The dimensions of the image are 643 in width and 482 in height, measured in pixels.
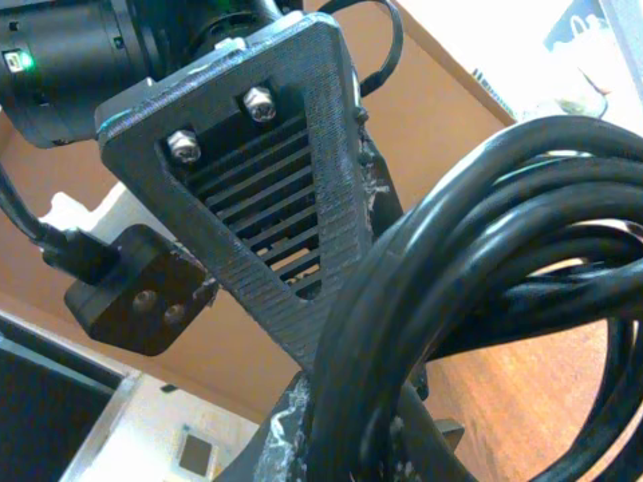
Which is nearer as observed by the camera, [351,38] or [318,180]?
[318,180]

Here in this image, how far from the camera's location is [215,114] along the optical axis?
0.345 ft

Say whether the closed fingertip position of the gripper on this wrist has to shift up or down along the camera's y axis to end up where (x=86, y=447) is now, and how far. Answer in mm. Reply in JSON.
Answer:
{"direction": "down", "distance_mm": 304}

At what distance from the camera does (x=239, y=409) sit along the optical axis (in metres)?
0.982

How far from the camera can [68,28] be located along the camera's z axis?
15.6 centimetres

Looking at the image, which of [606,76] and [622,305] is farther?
[606,76]

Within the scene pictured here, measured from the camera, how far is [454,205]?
7.2cm

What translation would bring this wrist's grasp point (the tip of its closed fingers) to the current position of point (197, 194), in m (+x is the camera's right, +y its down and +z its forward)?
(-0.037, -0.045, 0.013)

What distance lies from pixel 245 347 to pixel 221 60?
2.953 feet

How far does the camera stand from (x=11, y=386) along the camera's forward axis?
0.790 meters

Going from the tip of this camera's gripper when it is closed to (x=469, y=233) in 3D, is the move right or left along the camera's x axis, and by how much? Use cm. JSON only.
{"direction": "right", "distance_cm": 1.8}

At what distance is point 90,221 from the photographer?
0.550ft

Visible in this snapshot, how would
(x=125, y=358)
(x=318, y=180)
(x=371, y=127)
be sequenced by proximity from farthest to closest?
(x=125, y=358)
(x=371, y=127)
(x=318, y=180)

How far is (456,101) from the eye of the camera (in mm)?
811

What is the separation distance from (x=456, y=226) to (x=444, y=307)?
14 millimetres

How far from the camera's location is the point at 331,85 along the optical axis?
10.2 centimetres

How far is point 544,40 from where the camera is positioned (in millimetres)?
2347

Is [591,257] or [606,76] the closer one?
[591,257]

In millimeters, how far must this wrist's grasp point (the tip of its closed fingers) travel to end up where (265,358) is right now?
906

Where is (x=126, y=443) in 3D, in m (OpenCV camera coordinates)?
(-0.329, 0.344, 0.762)

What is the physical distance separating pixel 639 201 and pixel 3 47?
197 mm

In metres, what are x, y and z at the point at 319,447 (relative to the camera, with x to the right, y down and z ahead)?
(0.000, 0.034, 0.071)

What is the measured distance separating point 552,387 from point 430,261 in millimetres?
513

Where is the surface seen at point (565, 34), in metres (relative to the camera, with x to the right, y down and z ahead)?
(1.380, -1.170, 2.328)

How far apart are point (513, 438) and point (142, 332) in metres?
0.473

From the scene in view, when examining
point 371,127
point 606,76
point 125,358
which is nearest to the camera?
point 371,127

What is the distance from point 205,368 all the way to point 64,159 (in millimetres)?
492
